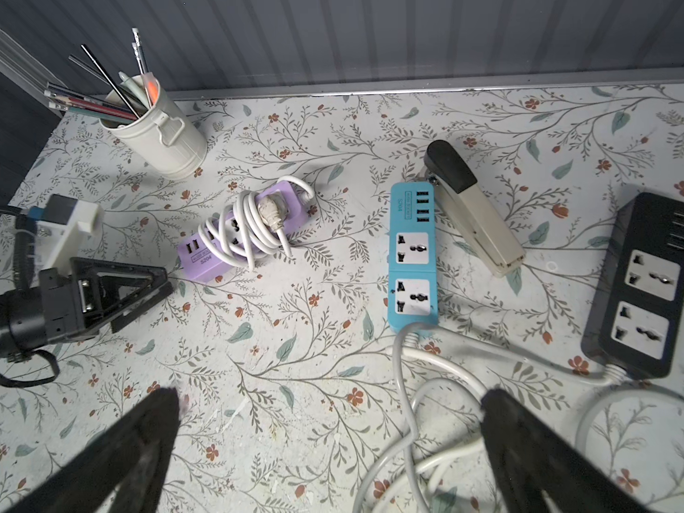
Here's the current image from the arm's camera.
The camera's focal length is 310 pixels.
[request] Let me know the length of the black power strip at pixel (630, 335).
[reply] 15.9 centimeters
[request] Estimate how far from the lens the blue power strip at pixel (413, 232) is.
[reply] 34.4 centimeters
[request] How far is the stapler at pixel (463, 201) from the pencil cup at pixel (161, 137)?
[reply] 39.6 centimeters
